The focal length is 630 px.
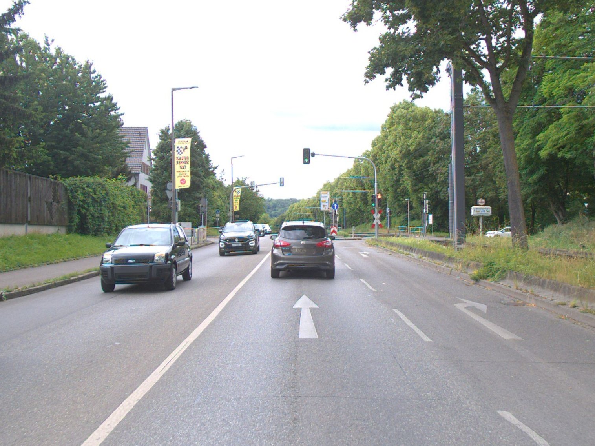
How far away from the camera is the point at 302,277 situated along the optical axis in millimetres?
17458

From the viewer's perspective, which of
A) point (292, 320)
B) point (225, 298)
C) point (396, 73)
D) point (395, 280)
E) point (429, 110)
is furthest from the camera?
point (429, 110)

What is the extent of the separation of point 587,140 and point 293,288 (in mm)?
26889

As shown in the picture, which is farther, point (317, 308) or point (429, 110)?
point (429, 110)

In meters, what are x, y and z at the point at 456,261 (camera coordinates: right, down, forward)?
(5.14, 1.17, 20.39)

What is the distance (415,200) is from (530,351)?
66485 mm

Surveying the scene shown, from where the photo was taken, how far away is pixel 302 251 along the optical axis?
16.6 m

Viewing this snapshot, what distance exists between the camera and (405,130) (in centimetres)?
7349

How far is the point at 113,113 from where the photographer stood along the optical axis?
129 ft

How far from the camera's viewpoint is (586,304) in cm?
1067

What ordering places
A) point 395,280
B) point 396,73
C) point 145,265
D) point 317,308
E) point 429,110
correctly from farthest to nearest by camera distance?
point 429,110 → point 396,73 → point 395,280 → point 145,265 → point 317,308

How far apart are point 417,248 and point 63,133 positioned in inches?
911

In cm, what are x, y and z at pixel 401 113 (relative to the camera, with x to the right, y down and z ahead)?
(1221, -1226, 7384)

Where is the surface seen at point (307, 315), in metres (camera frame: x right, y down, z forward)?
(0.16, 1.42, 10.24)

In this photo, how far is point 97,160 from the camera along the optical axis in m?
39.9

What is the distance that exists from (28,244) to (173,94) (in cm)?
2561

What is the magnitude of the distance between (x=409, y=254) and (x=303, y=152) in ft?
58.3

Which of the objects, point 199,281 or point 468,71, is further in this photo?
point 468,71

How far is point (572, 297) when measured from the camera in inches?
461

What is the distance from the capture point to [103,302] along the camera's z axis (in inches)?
512

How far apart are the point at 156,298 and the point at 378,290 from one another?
4.81 metres

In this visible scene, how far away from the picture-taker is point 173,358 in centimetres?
710
